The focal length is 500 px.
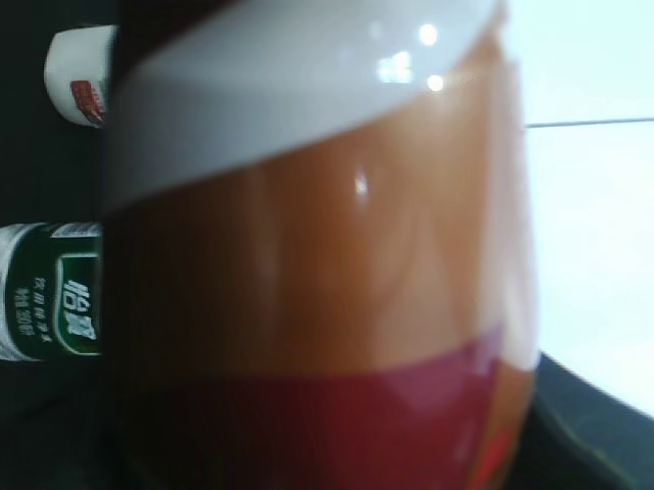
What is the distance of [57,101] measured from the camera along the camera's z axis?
212 millimetres

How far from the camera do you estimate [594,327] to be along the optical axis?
0.327 metres

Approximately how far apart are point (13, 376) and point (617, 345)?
0.333 meters

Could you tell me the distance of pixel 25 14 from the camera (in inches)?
8.30

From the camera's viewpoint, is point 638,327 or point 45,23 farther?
point 638,327

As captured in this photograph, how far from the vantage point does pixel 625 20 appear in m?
0.326

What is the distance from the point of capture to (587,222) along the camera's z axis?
33.1cm

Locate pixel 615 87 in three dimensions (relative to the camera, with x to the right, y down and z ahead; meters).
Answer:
(0.187, -0.091, 0.330)

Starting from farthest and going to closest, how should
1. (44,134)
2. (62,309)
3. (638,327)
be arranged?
(638,327)
(44,134)
(62,309)

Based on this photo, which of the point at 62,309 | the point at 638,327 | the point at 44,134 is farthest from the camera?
the point at 638,327

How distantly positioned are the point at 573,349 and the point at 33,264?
0.311 metres

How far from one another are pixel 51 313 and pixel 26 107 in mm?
105

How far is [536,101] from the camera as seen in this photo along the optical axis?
338 mm

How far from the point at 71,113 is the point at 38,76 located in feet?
0.072

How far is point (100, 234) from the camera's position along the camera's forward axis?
0.159 m

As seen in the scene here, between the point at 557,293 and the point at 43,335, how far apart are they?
0.974ft

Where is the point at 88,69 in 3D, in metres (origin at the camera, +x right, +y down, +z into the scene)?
(-0.096, -0.063, 0.202)

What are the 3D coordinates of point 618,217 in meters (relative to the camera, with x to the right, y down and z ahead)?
(0.187, -0.006, 0.327)

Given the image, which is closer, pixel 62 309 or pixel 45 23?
pixel 62 309

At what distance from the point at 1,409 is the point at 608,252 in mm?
337

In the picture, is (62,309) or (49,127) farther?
(49,127)

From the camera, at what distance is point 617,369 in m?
0.325

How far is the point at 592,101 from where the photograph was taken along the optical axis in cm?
33.3
